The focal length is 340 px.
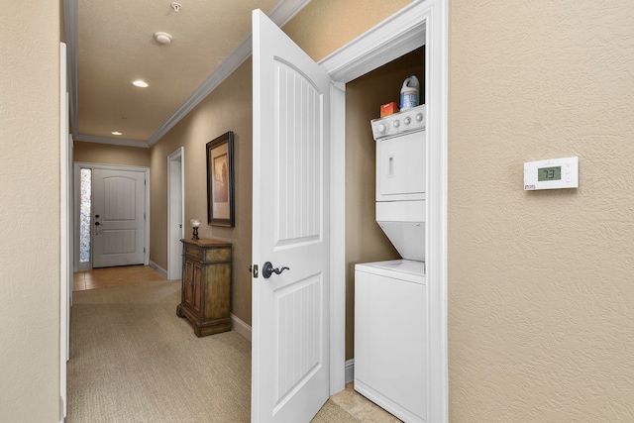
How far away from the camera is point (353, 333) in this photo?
7.54ft

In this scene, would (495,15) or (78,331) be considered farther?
(78,331)

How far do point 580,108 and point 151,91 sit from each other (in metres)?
4.43

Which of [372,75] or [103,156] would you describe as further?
[103,156]

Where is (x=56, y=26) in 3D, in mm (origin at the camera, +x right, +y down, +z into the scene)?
(-1211, -862, 1570)

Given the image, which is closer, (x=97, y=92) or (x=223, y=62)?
(x=223, y=62)

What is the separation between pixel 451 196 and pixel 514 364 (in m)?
0.65

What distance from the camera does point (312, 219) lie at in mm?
1895

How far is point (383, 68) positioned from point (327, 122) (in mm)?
773

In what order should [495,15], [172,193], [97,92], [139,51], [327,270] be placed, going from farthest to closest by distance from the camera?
[172,193]
[97,92]
[139,51]
[327,270]
[495,15]

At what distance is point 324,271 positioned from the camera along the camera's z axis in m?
2.02

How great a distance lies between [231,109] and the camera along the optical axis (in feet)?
11.4

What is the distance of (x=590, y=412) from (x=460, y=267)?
22.5 inches

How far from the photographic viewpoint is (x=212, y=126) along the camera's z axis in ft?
12.9

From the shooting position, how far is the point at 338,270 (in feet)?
6.97

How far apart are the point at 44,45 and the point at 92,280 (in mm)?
5272

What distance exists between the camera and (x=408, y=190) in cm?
197

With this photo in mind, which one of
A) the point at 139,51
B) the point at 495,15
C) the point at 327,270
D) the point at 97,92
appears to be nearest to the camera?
the point at 495,15

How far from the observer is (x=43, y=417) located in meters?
1.53

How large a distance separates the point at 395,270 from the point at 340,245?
1.37 ft

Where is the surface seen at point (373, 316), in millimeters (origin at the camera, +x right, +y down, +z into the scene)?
(336, 620, 1992)

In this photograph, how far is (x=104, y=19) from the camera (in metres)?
2.60

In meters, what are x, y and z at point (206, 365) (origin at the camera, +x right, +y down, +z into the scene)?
(-0.83, 1.15, 2.53)
